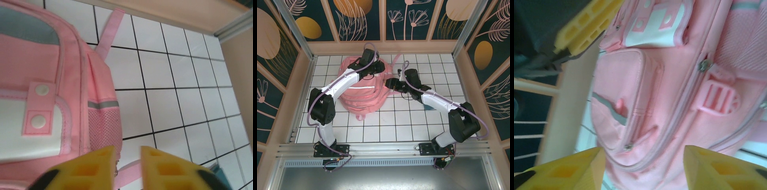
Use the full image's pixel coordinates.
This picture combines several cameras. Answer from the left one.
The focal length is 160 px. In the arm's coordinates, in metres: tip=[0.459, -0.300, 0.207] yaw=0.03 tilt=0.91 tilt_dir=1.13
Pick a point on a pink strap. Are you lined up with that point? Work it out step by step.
Pink strap: at (109, 33)
Where the gripper would land if it went straight down: (83, 150)
Offset right in the picture ≈ 0.060 m
Offset up in the picture ≈ 0.245 m
Picture right, in the arm's axes = (cos(yaw), sin(yaw)) = (cos(0.03), sin(0.03)) = (1.000, 0.030)
Picture up, in the arm's axes = (-sin(yaw), cos(yaw)) = (-0.030, 1.000)
Move = offset right · picture right + offset up · picture up = 0.060 · (1.000, 0.030) + 0.245 · (-0.030, 1.000) = (0.053, 0.247) m
Goal = tip + move = (0.459, -0.300) + (0.053, 0.247) = (0.512, -0.053) m
Distance to move = √(0.053² + 0.247²) = 0.253 m
Lined up (within 0.02 m)? 0.253 ≥ 0.02, so no
